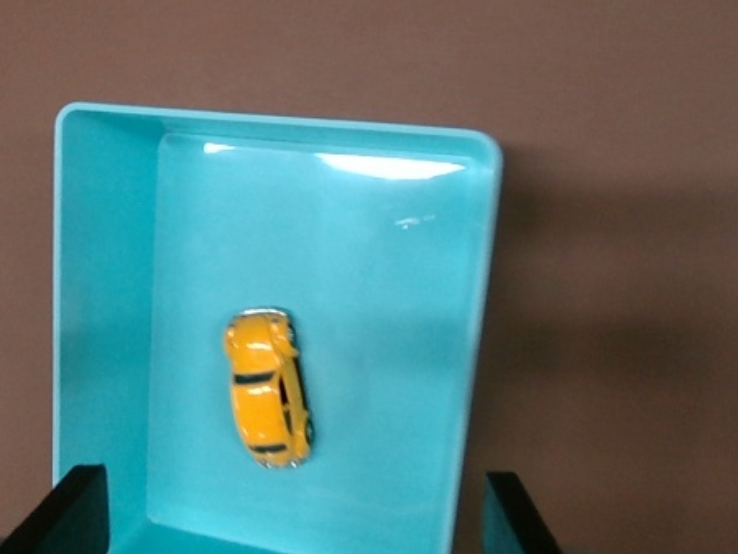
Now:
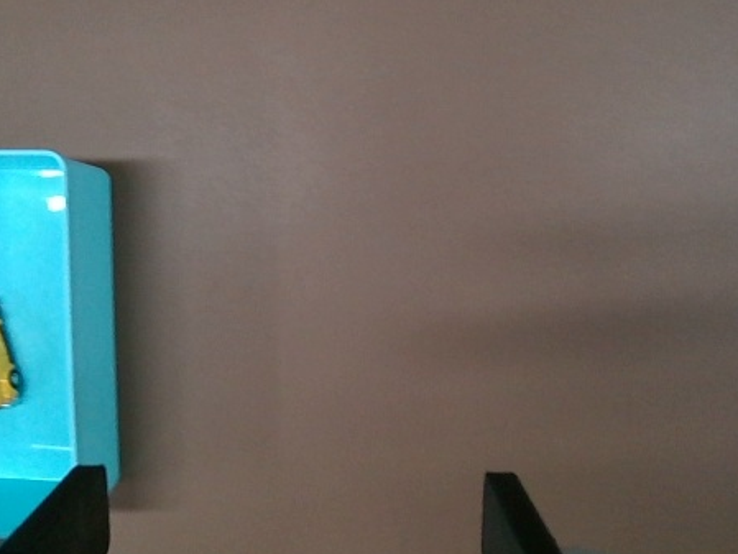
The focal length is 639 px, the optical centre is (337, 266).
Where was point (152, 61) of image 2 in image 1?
[571, 0]
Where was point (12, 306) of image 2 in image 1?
[313, 333]
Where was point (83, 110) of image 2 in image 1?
[452, 68]
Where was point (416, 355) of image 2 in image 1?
out of view
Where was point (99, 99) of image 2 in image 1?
[480, 53]
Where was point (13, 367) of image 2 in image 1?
[308, 415]
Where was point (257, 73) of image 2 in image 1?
out of view
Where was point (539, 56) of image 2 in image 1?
out of view
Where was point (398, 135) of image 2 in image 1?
out of view
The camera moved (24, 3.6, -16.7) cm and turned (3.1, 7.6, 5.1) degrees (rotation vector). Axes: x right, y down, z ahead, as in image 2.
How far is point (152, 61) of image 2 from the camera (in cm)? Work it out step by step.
Match in image 1: (571, 0)
Lens distortion: small
Without the rotation = (571, 0) rotated by (-3.1, -7.6, -5.1) degrees = (454, 33)
Parallax in x = 454 − 152 = 302 px
Pixels from centre = 454 − 337 = 117 px
Depth = (focal length × move right − pixels from centre × move ahead) / parallax = (639 × 24 − 117 × (-16.7)) / 302 = (15336 − (-1953.9)) / 302 = 17289.9 / 302 = 57.3 cm
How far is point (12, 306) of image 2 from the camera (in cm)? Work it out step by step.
Match in image 1: (313, 333)
Lens distortion: small
Without the rotation = (313, 333) rotated by (-3.1, -7.6, -5.1) degrees = (235, 375)
Parallax in x = 235 − 12 = 223 px
Pixels from centre = 235 − 337 = -102 px
Depth = (focal length × move right − pixels from centre × move ahead) / parallax = (639 × 24 − (-102) × (-16.7)) / 223 = (15336 − 1703.4) / 223 = 13632.6 / 223 = 61.1 cm
